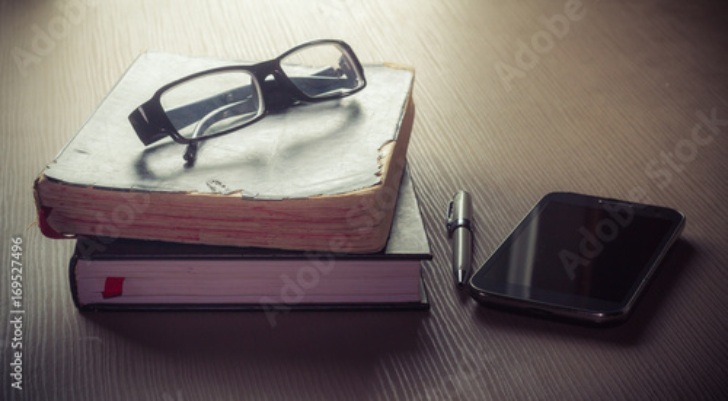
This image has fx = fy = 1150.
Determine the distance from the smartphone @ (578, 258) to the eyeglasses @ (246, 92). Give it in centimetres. The distance is about 16.9 centimetres.
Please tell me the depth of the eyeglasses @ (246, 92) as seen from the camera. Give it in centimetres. It's about 52.9 centimetres away.
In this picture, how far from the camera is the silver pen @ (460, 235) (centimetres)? Roughly 49.6 centimetres from the viewpoint.
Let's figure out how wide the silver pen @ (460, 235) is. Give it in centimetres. 1.0 centimetres or so.
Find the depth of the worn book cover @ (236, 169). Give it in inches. 18.4 inches.
